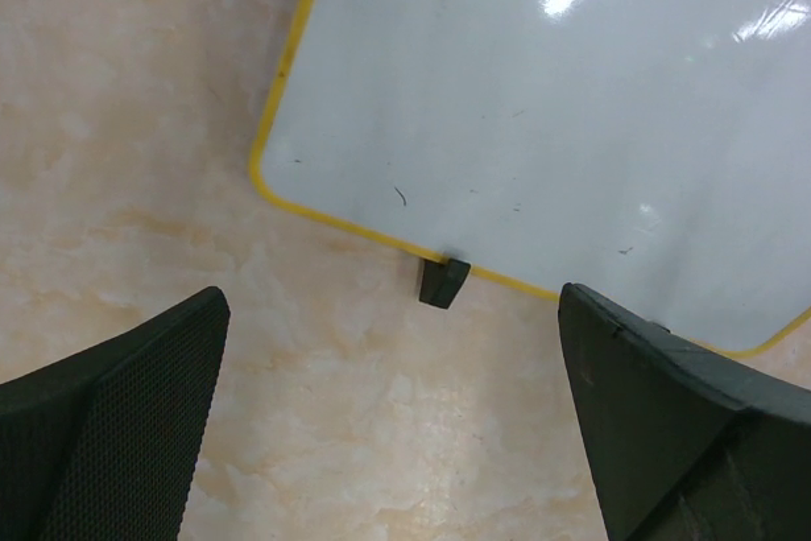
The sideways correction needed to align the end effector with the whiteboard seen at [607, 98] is 4 inches right.
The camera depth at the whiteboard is 10 inches.
